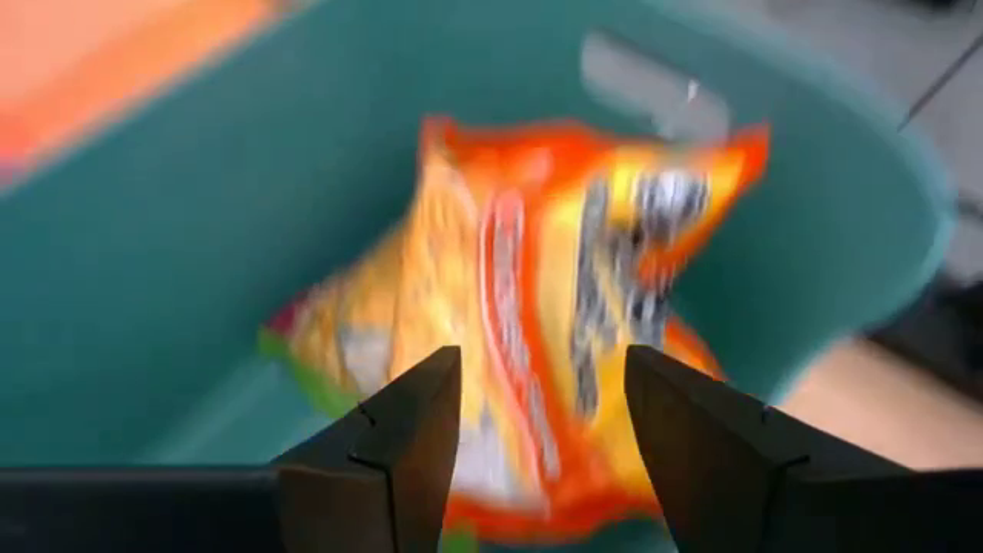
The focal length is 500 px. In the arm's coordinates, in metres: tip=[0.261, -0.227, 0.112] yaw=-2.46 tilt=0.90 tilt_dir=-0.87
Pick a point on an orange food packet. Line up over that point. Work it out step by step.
Orange food packet: pixel (555, 292)
Going straight down, the gripper lands at: (536, 407)
Gap right in the picture ≈ 0.006 m
Gap up in the picture ≈ 0.028 m
Picture right, in the arm's axes = (cos(yaw), sin(yaw)) = (cos(-2.46), sin(-2.46)) = (-0.777, -0.630)
Picture up, in the arm's axes = (-sin(yaw), cos(yaw)) = (0.630, -0.777)
Move = gap right × picture right + gap up × picture up = 0.006 × (-0.777, -0.630) + 0.028 × (0.630, -0.777) = (0.013, -0.026) m
Goal = tip + move = (0.261, -0.227) + (0.013, -0.026) = (0.274, -0.253) m
Distance to move = √(0.013² + (-0.026)²) = 0.029 m
Lined up already (within 0.02 m)? 0.029 ≥ 0.02, so no
